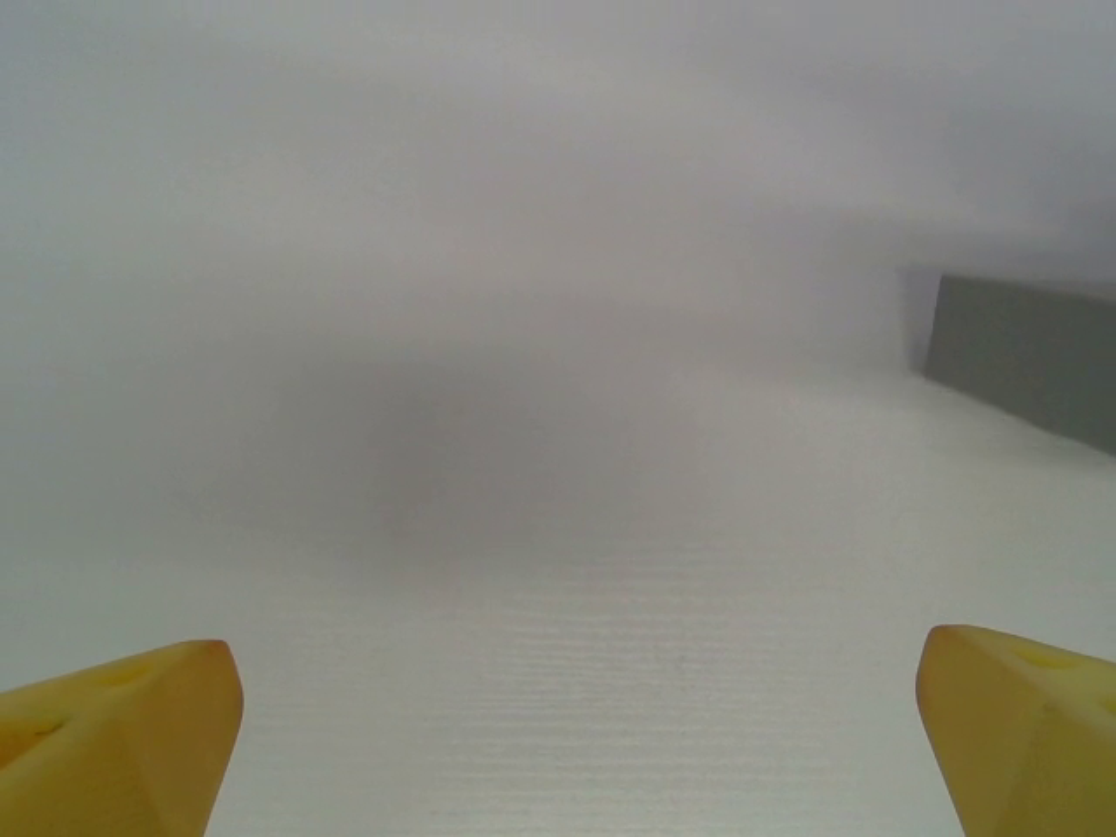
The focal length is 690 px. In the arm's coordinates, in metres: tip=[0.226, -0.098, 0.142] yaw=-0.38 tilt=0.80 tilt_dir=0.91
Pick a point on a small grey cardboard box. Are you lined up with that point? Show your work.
Small grey cardboard box: pixel (1027, 360)
Spot straight below the gripper: (455, 651)
Offset right in the image ≈ 0.234 m
Offset up in the image ≈ 0.114 m
Image right, in the arm's axes = (cos(yaw), sin(yaw)) = (cos(-0.38), sin(-0.38)) = (0.929, -0.371)
Image up, in the arm's axes = (-sin(yaw), cos(yaw)) = (0.371, 0.929)
Move = offset right × image right + offset up × image up = 0.234 × (0.929, -0.371) + 0.114 × (0.371, 0.929) = (0.260, 0.019) m
Goal = tip + move = (0.226, -0.098) + (0.260, 0.019) = (0.486, -0.079) m
Distance to move = √(0.260² + 0.019²) = 0.261 m
Lined up (within 0.02 m)? 0.261 ≥ 0.02, so no
